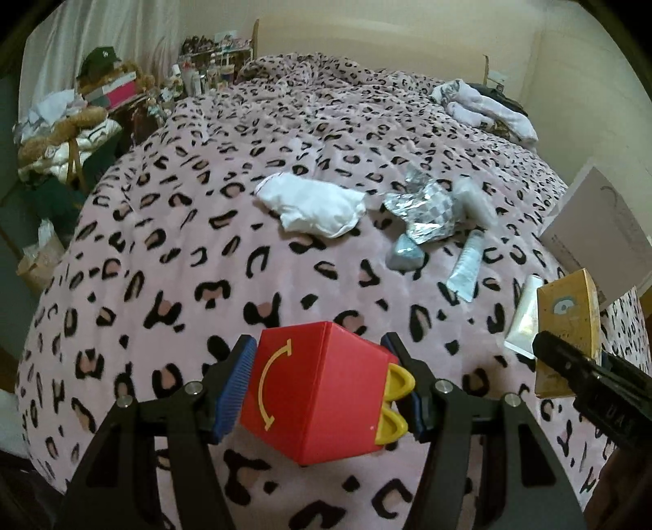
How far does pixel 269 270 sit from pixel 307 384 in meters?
0.179

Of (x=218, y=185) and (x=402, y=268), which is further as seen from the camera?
(x=218, y=185)

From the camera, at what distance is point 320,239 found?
0.914 feet

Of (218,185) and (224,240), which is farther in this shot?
(218,185)

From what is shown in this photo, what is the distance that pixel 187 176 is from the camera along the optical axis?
34.9cm

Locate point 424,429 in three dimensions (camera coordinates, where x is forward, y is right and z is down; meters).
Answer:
(0.062, 0.033, 0.049)

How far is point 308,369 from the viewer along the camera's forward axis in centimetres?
8.0

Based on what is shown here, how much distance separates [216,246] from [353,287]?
6.07 inches

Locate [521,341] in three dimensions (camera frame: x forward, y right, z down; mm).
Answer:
(204, 225, 76)

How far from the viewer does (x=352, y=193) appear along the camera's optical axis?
0.281 m

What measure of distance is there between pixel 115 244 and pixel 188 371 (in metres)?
0.207

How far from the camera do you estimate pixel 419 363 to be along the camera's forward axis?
3.48 inches

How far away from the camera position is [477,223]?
0.933 feet

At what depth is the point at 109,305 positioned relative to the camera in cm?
20.2

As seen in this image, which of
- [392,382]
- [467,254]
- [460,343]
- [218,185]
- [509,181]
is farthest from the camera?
[509,181]

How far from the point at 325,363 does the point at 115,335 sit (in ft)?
0.782

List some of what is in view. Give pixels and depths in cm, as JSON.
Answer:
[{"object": "slim silver tube", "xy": [467, 263], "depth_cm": 25.8}, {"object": "crumpled white cloth", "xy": [314, 204], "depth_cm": 26.1}, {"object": "small blue-grey wedge", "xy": [406, 255], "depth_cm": 25.2}, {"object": "crinkled silver foil wrapper", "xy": [424, 210], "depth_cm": 27.1}, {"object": "leopard-print blanket", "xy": [171, 228], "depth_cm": 26.9}, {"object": "red box", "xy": [314, 391], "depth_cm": 7.4}]

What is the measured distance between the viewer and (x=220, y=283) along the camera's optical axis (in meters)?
0.233
